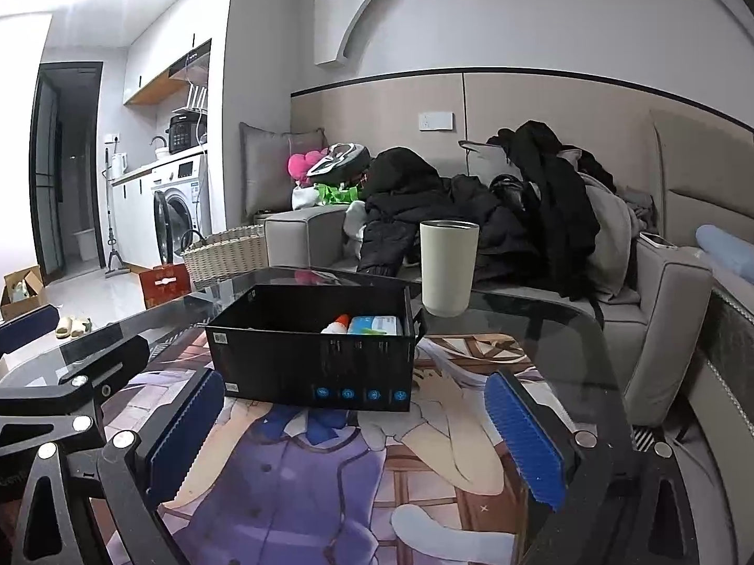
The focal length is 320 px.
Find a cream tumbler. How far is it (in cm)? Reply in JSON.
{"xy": [448, 243], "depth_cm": 40.4}
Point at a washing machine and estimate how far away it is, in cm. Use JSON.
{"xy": [181, 184], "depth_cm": 150.3}
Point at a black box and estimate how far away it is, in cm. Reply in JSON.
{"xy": [271, 353], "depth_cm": 24.9}
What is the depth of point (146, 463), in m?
0.056
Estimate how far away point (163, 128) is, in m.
2.433
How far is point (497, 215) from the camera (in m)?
0.826
